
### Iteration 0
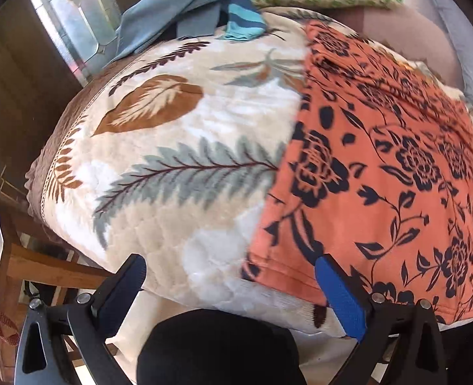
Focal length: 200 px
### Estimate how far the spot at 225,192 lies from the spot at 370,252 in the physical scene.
13.5 cm

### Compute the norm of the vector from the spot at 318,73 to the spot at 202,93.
16.1 cm

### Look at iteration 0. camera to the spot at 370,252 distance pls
13.1 cm

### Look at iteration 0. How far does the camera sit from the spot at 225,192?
16.8 cm


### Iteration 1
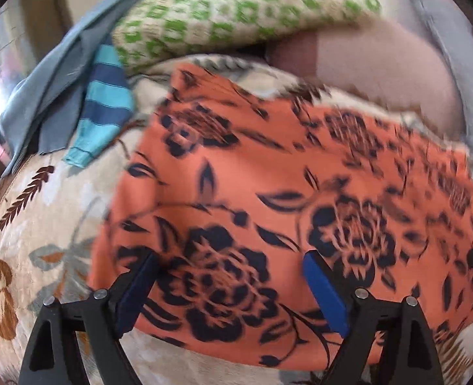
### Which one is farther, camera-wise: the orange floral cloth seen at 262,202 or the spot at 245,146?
the spot at 245,146


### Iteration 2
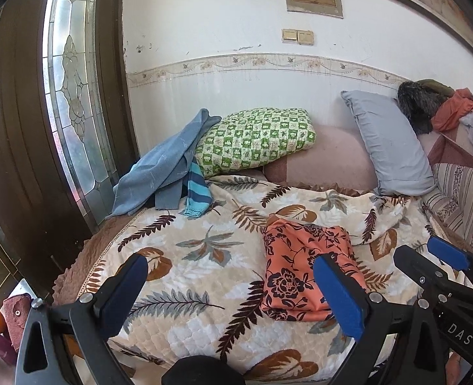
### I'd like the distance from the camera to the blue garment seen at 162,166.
67.6 cm

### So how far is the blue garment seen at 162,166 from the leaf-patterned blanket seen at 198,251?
34.1 cm

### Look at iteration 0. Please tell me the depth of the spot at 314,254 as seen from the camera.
13.4 cm

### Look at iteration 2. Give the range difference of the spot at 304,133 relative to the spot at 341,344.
48.1 cm

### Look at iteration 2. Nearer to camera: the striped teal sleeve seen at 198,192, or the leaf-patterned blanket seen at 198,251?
the leaf-patterned blanket

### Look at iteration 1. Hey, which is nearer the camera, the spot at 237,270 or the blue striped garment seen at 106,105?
the spot at 237,270

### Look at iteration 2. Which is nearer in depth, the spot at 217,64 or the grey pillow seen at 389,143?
the grey pillow seen at 389,143

